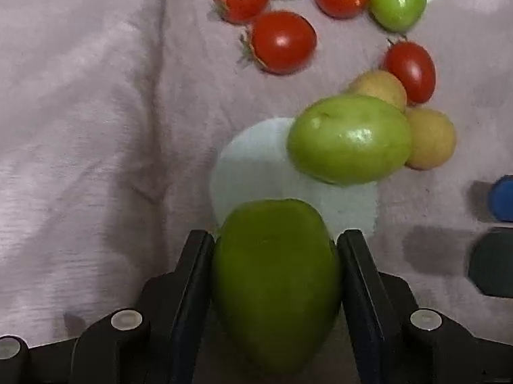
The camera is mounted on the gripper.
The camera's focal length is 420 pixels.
To pass between the dark green fruit at <276, 284> and the red tomato at <411, 72> without going around either, which side of the dark green fruit at <276, 284> should the fingers skim past, left or right?

right

In a depth visualization where nearer surfaces are drawn brighter, which would appear darker, the red tomato at <411, 72> or the dark green fruit at <276, 284>?

the red tomato

If a lamp at the camera lit two equally pale objects, which would get more light, the dark green fruit at <276, 284> or the red tomato at <411, 72>?

the dark green fruit

Between the claim that the red tomato at <411, 72> is further left than the dark green fruit at <276, 284> and the claim that the dark green fruit at <276, 284> is further left than the red tomato at <411, 72>, which is mistaken, the first claim or the second claim?

the first claim

If the picture were flipped upside down, would the dark green fruit at <276, 284> be above the red tomato at <411, 72>?

yes

